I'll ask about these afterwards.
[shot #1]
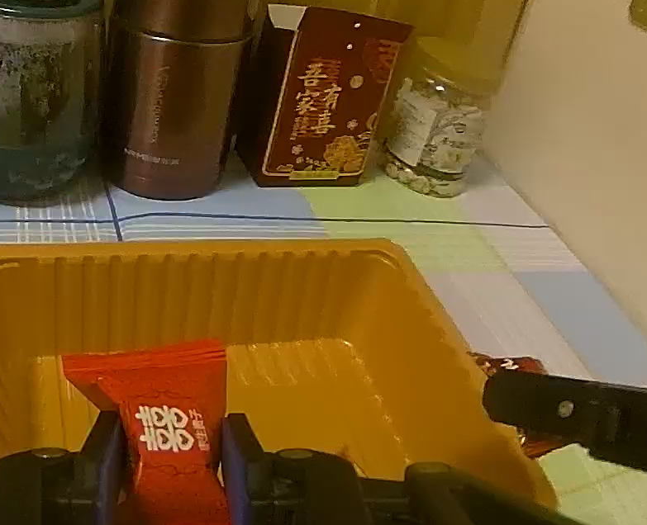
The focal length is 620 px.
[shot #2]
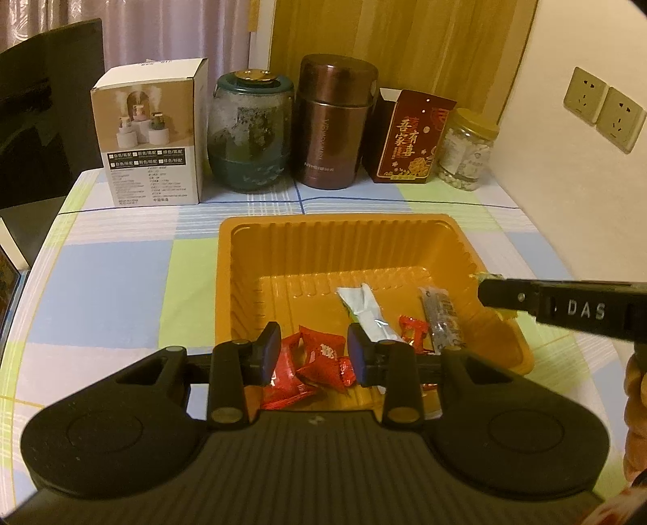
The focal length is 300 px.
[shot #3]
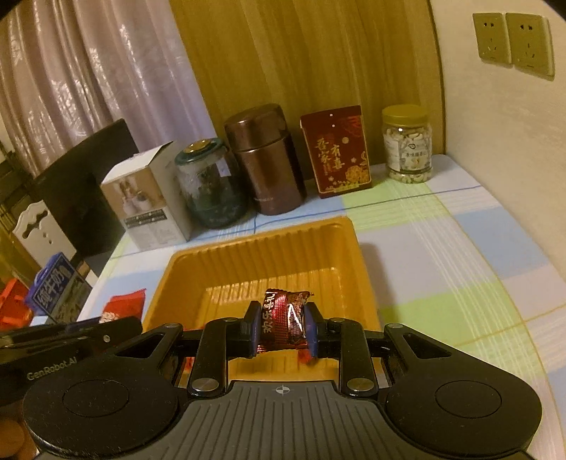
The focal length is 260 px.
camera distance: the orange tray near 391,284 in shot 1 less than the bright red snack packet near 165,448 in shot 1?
No
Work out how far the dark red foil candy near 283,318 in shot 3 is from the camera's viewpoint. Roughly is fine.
13 cm or so.
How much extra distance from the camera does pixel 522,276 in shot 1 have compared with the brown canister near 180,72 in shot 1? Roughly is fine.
Depth difference is 13 cm.
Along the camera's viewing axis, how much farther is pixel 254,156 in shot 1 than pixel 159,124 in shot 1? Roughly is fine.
That's about 9 cm.
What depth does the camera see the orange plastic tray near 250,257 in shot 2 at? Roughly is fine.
I'd estimate 31 cm.
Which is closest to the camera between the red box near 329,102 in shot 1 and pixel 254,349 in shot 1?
That's pixel 254,349 in shot 1.
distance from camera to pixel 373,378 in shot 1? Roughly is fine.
Somewhere near 40 cm.
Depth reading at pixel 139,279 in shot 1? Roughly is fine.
Approximately 34 cm.
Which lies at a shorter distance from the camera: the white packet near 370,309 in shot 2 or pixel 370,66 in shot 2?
The white packet near 370,309 in shot 2, it seems.
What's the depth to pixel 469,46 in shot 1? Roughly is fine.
Roughly 66 cm.
